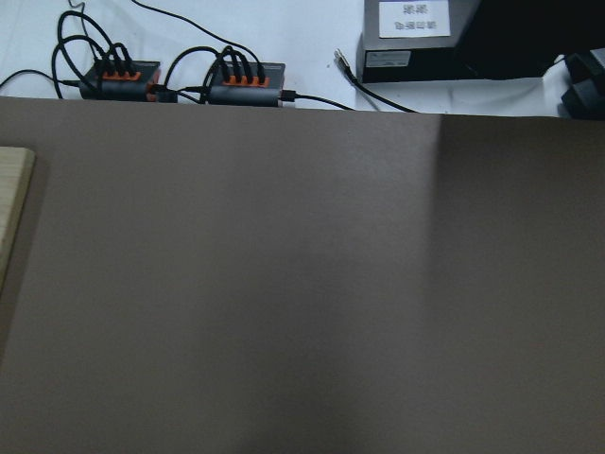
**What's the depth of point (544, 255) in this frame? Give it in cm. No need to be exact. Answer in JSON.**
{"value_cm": 40}

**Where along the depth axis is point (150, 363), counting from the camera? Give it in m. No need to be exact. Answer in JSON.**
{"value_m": 0.41}

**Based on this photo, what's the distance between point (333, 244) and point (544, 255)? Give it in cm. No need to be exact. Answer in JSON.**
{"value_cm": 19}

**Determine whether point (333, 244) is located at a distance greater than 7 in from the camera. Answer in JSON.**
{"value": true}

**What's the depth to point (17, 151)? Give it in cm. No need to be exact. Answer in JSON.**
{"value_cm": 46}

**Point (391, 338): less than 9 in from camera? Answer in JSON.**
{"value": false}

